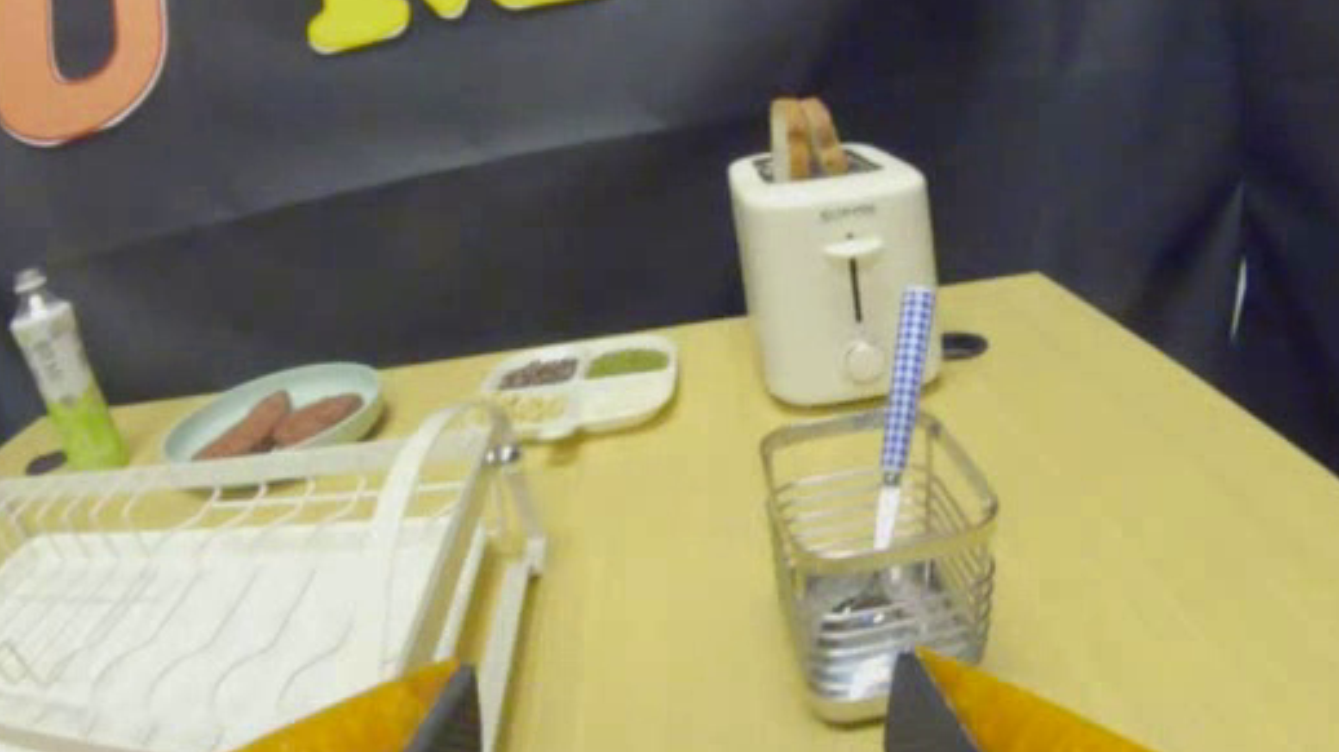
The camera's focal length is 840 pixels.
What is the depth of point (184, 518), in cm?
48.3
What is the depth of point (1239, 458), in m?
0.402
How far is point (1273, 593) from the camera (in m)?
0.289
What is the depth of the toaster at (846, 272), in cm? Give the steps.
Actual span ≈ 12.5 cm
Endpoints: (745, 284), (933, 263)
Span in pixels = sqrt((933 - 745)^2 + (284 - 263)^2) = 189 px
Distance from the camera = focal length * actual span / span in pixels = 840 * 12.5 / 189 = 55.6 cm
